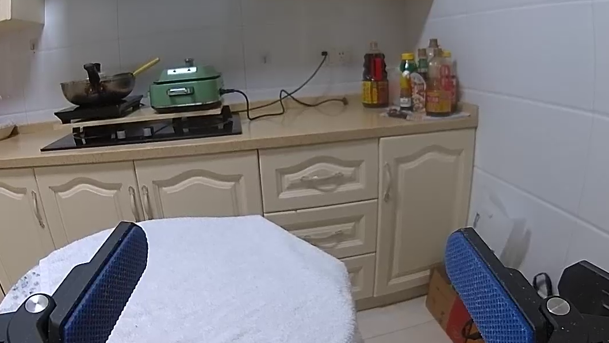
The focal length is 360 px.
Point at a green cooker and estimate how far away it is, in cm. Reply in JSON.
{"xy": [189, 87], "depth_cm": 119.3}
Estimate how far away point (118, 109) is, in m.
1.168
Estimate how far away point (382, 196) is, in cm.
125.1
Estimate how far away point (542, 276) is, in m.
0.836
